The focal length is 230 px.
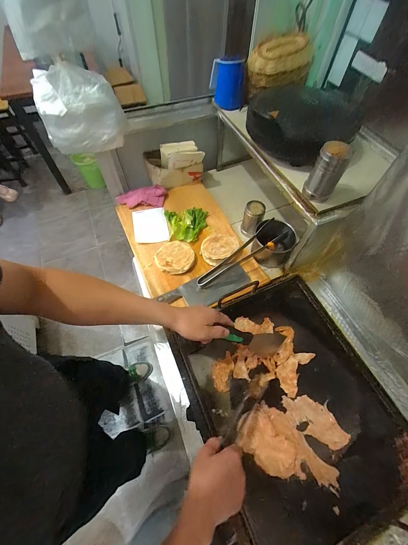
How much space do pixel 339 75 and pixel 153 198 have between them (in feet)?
2.437

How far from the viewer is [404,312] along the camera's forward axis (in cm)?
54.1

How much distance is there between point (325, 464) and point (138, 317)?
1.621 ft

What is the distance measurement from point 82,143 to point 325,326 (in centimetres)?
81.8

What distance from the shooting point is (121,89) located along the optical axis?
2.069 metres

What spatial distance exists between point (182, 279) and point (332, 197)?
17.18 inches

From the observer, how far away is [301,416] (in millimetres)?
532

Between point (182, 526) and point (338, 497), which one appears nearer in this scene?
point (182, 526)

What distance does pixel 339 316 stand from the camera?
26.44 inches

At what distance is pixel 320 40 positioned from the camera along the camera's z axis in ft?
2.296

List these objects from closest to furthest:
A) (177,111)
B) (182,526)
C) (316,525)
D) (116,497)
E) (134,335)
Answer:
(182,526) < (316,525) < (177,111) < (116,497) < (134,335)

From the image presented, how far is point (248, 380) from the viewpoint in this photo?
1.846 feet

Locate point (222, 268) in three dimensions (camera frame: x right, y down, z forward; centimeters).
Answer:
(5.2, -1.1, 66.4)

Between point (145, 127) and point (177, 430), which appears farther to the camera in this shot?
point (177, 430)

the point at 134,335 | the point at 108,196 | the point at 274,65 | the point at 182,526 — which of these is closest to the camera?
the point at 182,526

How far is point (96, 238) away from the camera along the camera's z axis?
1811 mm

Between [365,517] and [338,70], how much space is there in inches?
46.29

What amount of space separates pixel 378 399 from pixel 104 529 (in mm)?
1230

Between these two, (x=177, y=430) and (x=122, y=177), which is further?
(x=177, y=430)

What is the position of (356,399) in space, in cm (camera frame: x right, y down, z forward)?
(35.5, 29.7, 54.5)

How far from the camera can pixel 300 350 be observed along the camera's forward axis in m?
0.607

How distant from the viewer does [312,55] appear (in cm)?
71.2

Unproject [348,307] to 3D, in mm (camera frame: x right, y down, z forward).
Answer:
(418, 100, 675)
